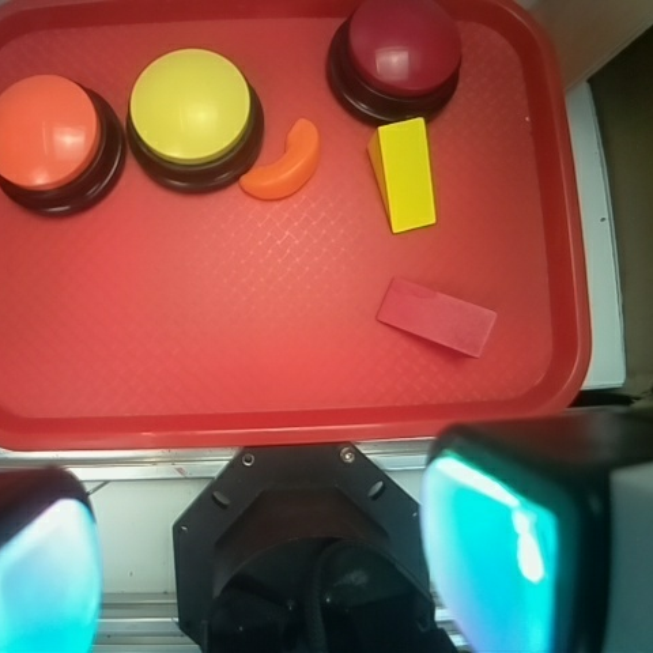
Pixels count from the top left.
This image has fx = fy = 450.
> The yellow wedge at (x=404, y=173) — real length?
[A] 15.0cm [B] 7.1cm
B
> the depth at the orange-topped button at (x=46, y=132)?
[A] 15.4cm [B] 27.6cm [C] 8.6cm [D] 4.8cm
B
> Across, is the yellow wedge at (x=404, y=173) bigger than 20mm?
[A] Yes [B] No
A
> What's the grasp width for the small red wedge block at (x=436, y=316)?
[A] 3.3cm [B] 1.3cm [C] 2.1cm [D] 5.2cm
A
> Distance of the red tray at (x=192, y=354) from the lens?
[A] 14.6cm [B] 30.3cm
B
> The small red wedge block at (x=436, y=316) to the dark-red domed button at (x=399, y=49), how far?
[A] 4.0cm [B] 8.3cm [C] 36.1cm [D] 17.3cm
D
